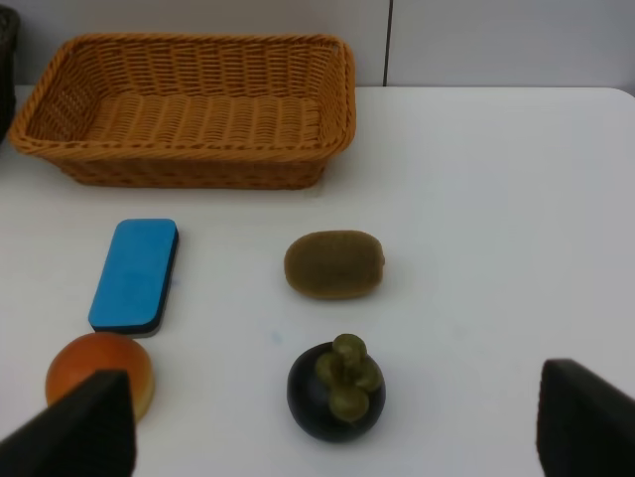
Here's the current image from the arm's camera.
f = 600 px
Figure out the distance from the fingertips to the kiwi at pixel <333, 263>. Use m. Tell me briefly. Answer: Around 0.334 metres to the kiwi at pixel <333, 263>.
